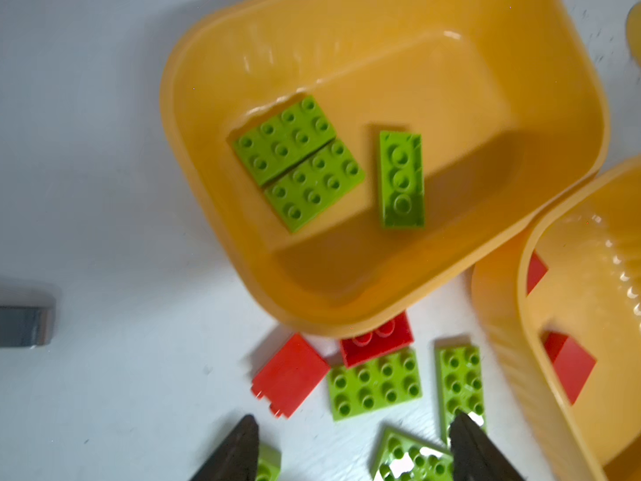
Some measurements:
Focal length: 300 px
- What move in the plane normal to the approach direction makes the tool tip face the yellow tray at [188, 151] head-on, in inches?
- 2.9 inches to the left, 2.6 inches up.
